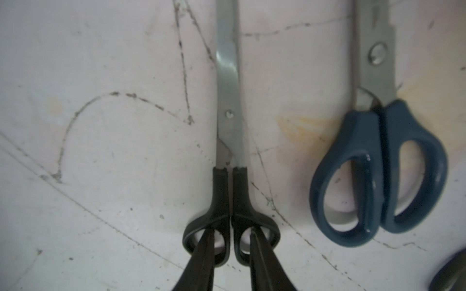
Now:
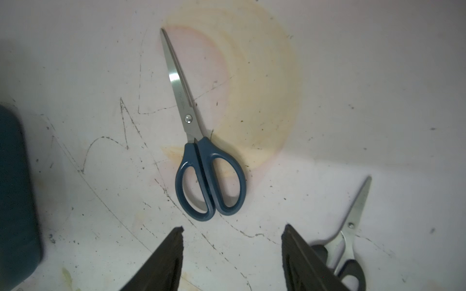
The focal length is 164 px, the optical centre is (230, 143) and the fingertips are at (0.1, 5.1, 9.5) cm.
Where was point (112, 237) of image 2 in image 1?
[147, 283]
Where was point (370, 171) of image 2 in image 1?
out of view
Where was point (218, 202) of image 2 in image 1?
[392, 216]
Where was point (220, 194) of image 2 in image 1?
[396, 202]
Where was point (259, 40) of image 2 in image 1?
out of view
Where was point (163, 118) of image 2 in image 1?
[297, 50]
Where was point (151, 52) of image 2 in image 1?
out of view
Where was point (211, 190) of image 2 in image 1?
[391, 200]
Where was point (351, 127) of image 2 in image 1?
out of view
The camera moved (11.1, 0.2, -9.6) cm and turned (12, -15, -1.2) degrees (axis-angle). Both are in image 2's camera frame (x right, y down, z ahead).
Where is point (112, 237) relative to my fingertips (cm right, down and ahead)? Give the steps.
Same point in image 1: (147, 283)
Lens distortion: small
With the camera's turn undone = (147, 283) rotated by (-12, 15, 1.2) degrees = (180, 333)
Disparity in y = 333 - 237 = 96 px
Pixels from centre = 333 - 143 = 190 px
Depth = (focal length * move down - pixels from centre * move ahead) / disparity = (164 * 0.2 - 190 * (-9.6)) / 96 = (32.8 - (-1824)) / 96 = 1856.8 / 96 = 19.3 cm
Right of the camera ≈ -13.9 cm
Down from the camera ≈ 10.4 cm
From the fingertips = (right, down, depth) - fingertips = (-13.9, 10.4, 19.3) - (0.1, 5.1, 9.5) = (-14.0, 5.3, 9.8) cm
Is that point where the fingertips would close? no
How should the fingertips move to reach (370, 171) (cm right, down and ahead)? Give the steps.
Same point in image 1: out of view, so can't triangulate
Depth by eye ≈ 12.7 cm
Right of the camera = (x - centre x) * depth / focal length = (370 - 230) * 12.7 / 164 = 10.8 cm
Down from the camera = (y - centre y) * depth / focal length = (171 - 143) * 12.7 / 164 = 2.2 cm
From the fingertips = (right, down, depth) - fingertips = (10.8, 2.2, 12.7) - (0.1, 5.1, 9.5) = (10.7, -2.9, 3.2) cm
Is that point where the fingertips would close? no
